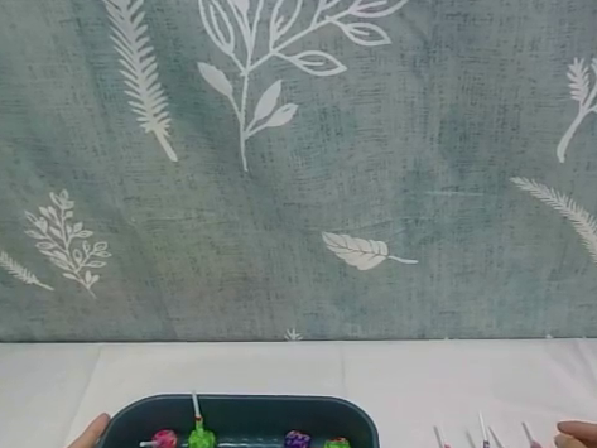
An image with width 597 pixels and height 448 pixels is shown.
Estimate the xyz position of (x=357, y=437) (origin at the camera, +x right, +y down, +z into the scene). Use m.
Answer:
(0.055, 0.219, 0.568)

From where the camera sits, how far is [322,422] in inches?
23.30

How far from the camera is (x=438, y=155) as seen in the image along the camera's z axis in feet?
1.897

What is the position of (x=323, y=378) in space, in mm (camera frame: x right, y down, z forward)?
(28, 189, 680)

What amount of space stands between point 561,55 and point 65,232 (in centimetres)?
49.5

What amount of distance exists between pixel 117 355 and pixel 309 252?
27.2 centimetres

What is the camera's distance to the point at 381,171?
0.590m

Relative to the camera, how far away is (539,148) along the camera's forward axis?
0.553 meters

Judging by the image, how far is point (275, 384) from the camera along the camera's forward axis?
0.665 meters

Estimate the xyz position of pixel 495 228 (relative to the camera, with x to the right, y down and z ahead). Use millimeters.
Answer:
(202, 5, 630)

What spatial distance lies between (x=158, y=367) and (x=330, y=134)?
14.09 inches

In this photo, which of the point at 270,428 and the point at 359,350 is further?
the point at 359,350

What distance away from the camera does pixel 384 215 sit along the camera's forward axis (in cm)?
61.9

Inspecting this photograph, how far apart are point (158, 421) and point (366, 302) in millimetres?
252

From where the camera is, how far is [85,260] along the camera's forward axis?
673 mm

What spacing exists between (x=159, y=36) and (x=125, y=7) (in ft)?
0.107

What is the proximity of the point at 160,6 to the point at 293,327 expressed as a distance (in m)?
0.417

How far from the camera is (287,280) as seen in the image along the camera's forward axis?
0.679m

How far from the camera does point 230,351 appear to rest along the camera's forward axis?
2.376ft
